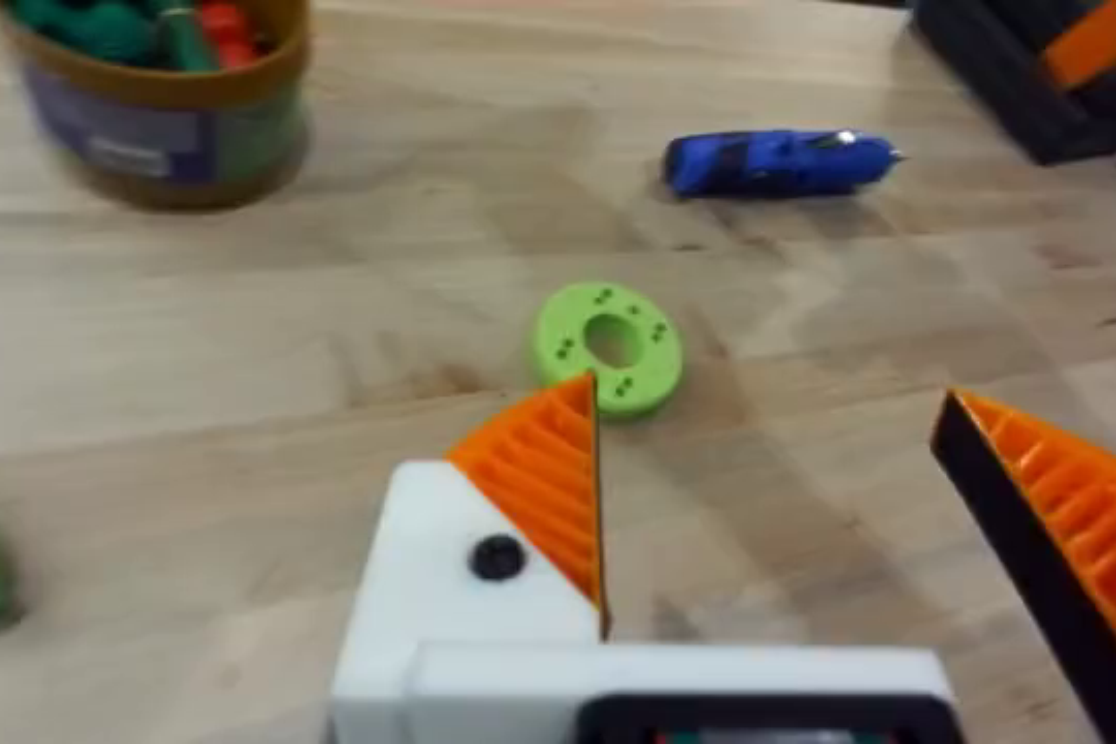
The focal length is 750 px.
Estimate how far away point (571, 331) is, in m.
0.428
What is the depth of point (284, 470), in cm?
35.4
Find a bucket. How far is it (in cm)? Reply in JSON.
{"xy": [156, 94], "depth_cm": 33.4}
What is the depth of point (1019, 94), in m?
0.749
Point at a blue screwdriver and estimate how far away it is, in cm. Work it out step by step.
Position in the image: (778, 160)
Endpoints: (782, 131), (782, 197)
Apparent size = 197 - 131 = 66 px
Physical size: about 4.8 cm
Distance = focal length * physical size / apparent size = 750 * 4.8 / 66 = 54.5 cm
